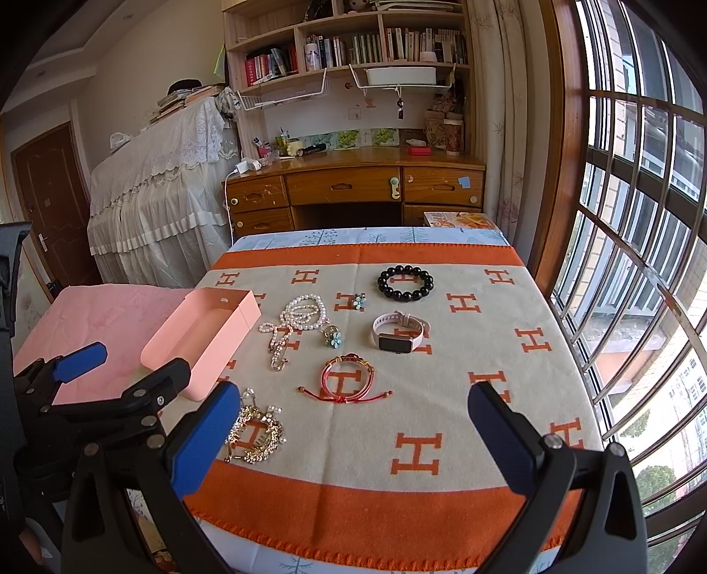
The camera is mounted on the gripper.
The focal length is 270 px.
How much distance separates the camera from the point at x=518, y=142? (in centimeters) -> Estimated at 72.4 centimeters.
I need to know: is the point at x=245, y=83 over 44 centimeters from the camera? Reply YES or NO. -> YES
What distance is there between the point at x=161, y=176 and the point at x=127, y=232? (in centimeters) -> Close to 46.7 centimeters.
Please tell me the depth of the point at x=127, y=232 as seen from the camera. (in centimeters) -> Somewhere near 122.3 centimeters.
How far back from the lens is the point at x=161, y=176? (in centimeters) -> It's about 108.7 centimeters away.
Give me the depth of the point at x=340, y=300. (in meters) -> 0.421 meters.
